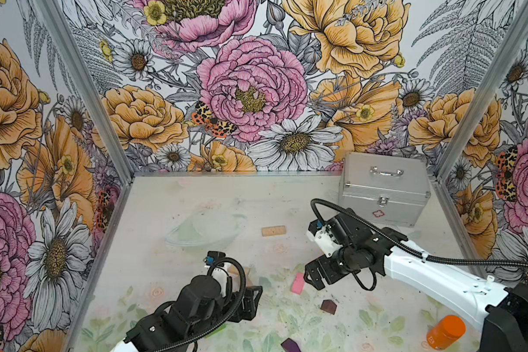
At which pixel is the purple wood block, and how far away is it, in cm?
(291, 348), 83.3 cm
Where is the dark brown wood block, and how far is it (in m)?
(328, 305), 0.895 m
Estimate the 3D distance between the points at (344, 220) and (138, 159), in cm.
88.1
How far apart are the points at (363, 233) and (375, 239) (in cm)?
5.2
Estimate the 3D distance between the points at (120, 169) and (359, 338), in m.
0.998
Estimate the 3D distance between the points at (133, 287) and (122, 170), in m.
0.490
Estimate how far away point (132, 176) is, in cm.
126.8
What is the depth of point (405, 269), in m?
0.562
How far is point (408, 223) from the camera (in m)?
1.080
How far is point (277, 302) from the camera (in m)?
0.918
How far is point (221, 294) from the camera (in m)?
0.592
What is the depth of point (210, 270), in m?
0.666
